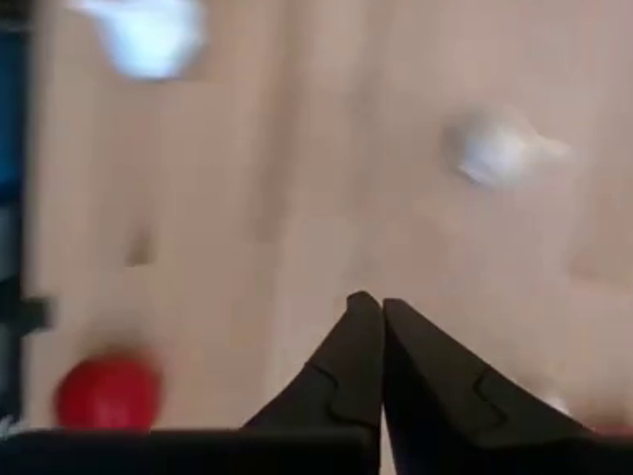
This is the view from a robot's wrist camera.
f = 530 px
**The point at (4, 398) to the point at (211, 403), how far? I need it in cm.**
About 16.6 centimeters.

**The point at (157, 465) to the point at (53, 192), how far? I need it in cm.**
About 39.0 centimeters.

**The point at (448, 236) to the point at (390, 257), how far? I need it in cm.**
About 4.1 centimeters.

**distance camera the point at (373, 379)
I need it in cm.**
About 7.1 centimeters.

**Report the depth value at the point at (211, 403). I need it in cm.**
Somewhere near 39.0 centimeters.

